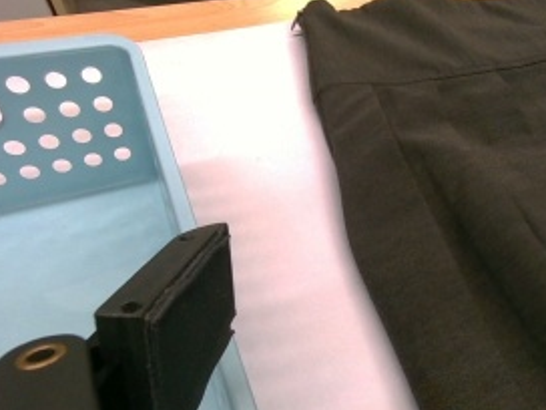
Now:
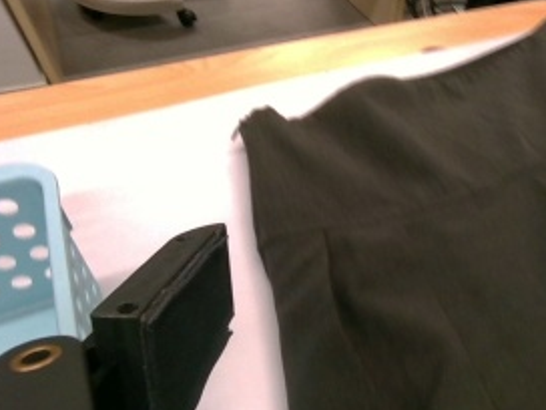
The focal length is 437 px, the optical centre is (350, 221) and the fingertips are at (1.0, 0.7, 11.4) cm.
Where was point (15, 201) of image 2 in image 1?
[99, 72]
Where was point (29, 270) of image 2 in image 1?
[102, 148]
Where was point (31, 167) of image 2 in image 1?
[119, 38]
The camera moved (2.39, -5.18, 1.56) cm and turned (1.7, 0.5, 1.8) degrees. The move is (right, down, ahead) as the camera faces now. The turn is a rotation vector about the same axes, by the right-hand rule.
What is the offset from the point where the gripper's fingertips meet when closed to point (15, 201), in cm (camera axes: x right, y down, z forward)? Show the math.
In image 1: (99, 72)
Lens distortion: small
With the camera's turn undone = (99, 72) rotated by (-1.7, -0.5, -1.8) degrees = (92, 94)
Disparity in y = 94 - 201 = -107 px
Pixels from centre = 94 - 221 = -127 px
Depth = (focal length × move down - pixels from centre × move ahead) / disparity = (437 × (-5.18) - (-127) × 1.56) / (-107) = (-2263.66 - (-198.12)) / (-107) = -2065.54 / (-107) = 19.3 cm
Right of the camera ≈ -15.0 cm
Down from the camera ≈ -0.9 cm
Offset = (right, down, depth) - fingertips = (-15.0, -0.9, 19.3) - (1.0, 0.7, 11.4) = (-16.0, -1.6, 7.9) cm
If I closed now, would that point be between the fingertips? no
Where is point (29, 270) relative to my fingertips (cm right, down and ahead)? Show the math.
In image 1: (102, 148)
Lens distortion: small
With the camera's turn undone = (102, 148) rotated by (-1.7, -0.5, -1.8) degrees = (96, 169)
Disparity in y = 169 - 270 = -101 px
Pixels from centre = 169 - 221 = -52 px
Depth = (focal length × move down - pixels from centre × move ahead) / disparity = (437 × (-5.18) - (-52) × 1.56) / (-101) = (-2263.66 - (-81.12)) / (-101) = -2182.54 / (-101) = 21.6 cm
Right of the camera ≈ -16.1 cm
Down from the camera ≈ 2.5 cm
Offset = (right, down, depth) - fingertips = (-16.1, 2.5, 21.6) - (1.0, 0.7, 11.4) = (-17.1, 1.8, 10.2) cm
If I closed now, would that point be between the fingertips? no
